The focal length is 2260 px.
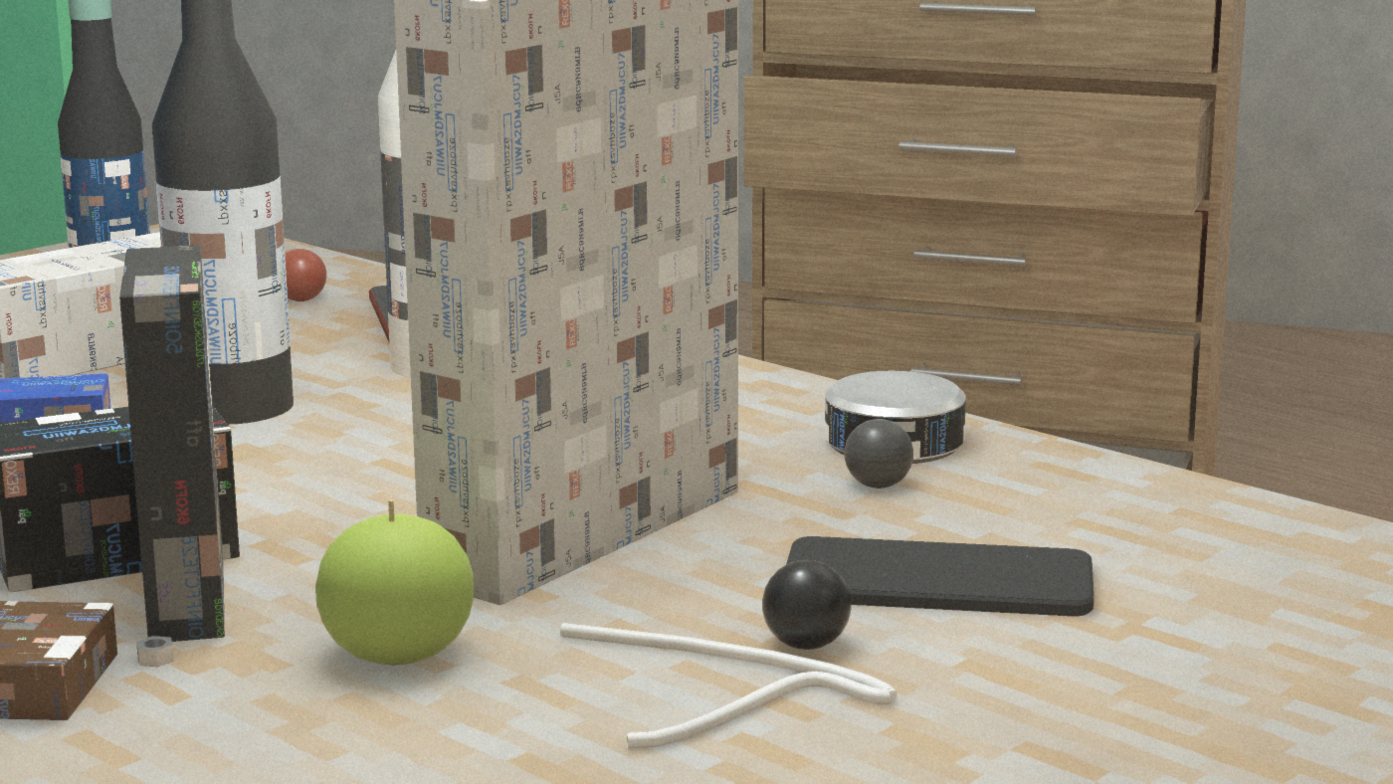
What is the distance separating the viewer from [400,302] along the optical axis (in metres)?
1.506

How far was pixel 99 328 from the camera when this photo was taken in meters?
1.533

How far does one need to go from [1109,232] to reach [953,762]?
1.948 metres

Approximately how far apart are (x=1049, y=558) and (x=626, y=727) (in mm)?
281

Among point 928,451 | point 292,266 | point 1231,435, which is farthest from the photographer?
point 1231,435

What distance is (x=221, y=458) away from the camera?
1.185 metres

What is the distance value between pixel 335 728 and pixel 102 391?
0.438m

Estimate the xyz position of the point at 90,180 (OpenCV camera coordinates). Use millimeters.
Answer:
(-444, -155, 1657)

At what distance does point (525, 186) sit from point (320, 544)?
25.1 cm

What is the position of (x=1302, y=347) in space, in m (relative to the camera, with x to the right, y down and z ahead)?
(1.050, -0.077, 3.916)

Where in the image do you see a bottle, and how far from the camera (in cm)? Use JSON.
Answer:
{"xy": [99, 137], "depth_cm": 164.8}

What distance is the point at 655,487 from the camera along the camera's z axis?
1.230 meters

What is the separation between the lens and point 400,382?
150.9cm

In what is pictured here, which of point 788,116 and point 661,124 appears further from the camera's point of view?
point 788,116

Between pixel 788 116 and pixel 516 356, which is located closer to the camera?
pixel 516 356

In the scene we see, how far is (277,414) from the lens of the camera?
4.722 feet

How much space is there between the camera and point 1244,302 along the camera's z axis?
4.068m

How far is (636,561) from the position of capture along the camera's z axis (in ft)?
3.926

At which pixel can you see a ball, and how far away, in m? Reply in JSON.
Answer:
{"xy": [879, 453], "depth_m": 1.282}
